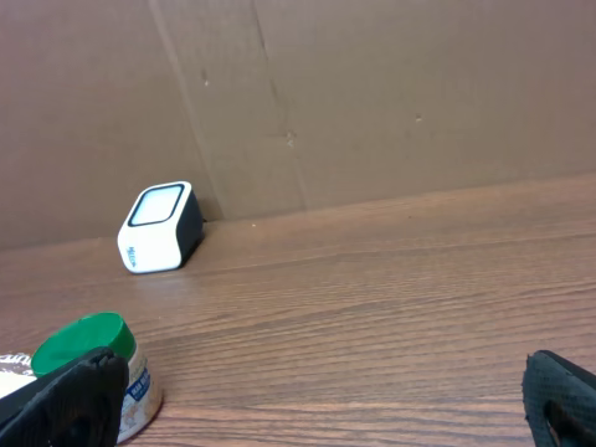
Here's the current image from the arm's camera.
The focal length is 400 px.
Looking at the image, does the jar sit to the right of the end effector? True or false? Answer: False.
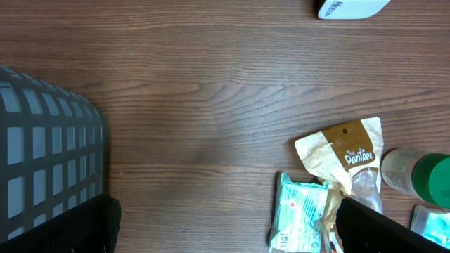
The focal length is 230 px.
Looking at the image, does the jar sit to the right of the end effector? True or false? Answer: True.
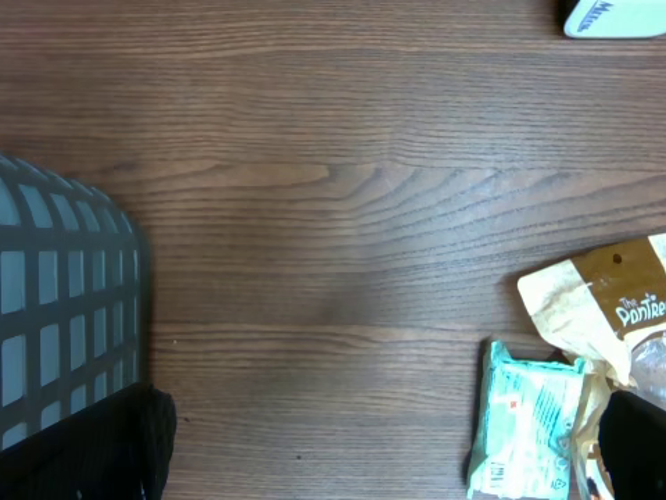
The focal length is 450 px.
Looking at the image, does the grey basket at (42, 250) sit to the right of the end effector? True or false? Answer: False.
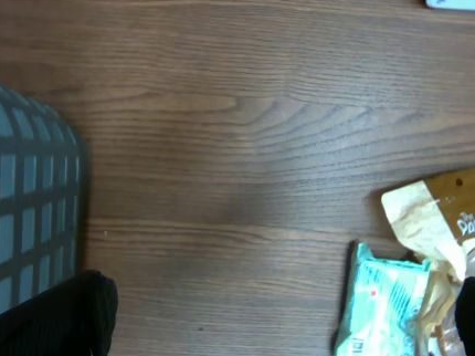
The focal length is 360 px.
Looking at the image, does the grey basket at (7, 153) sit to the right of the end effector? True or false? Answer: False.
